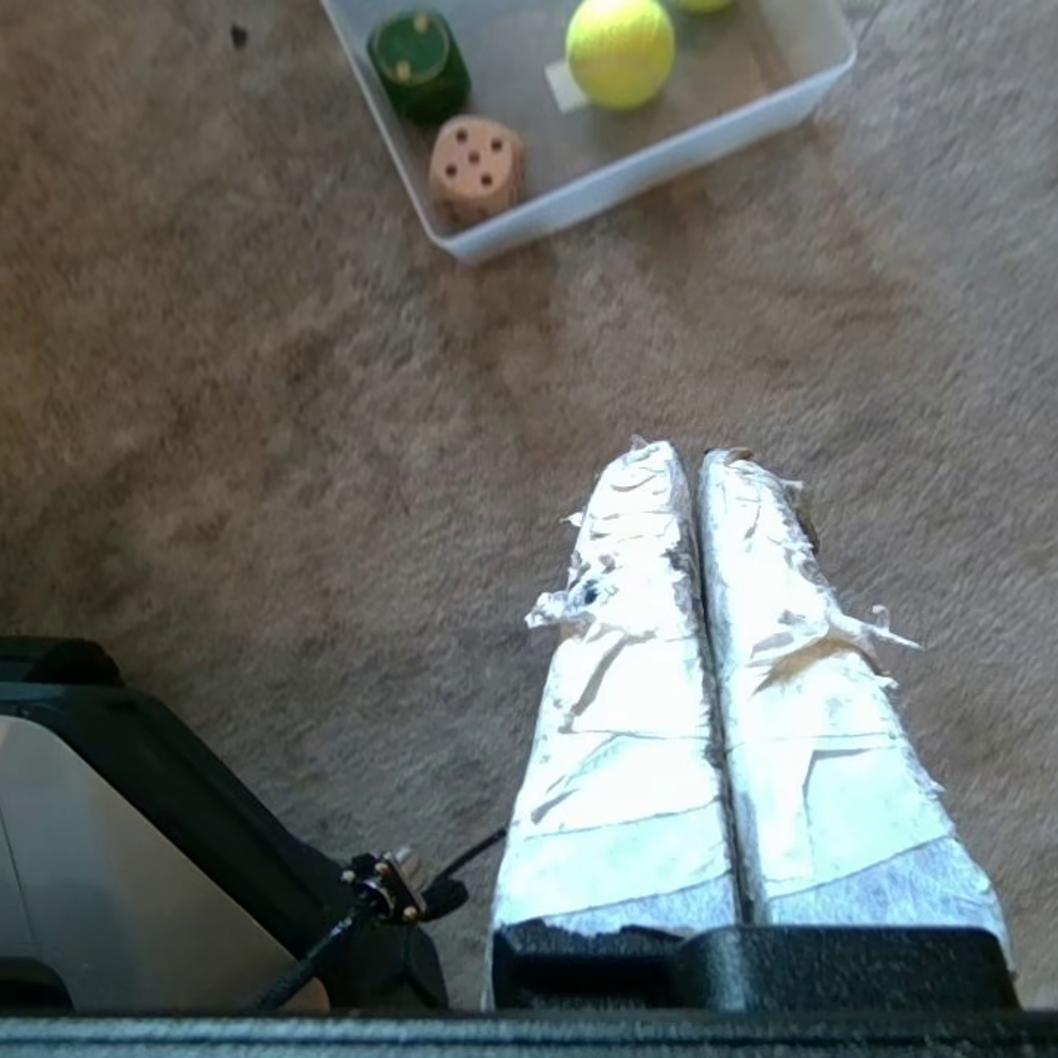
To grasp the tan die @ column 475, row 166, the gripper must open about 56 mm.
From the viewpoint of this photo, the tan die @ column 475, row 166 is 554 mm away.
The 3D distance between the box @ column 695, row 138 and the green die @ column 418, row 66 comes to 169 mm.
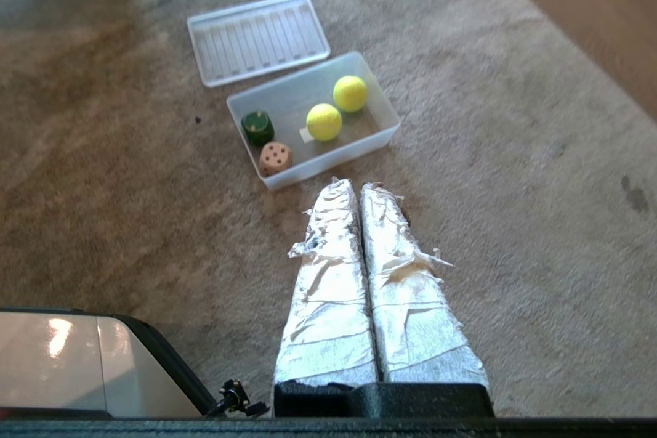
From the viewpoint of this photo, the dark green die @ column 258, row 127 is 710 mm away.
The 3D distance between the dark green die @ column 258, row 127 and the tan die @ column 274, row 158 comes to 68 mm.
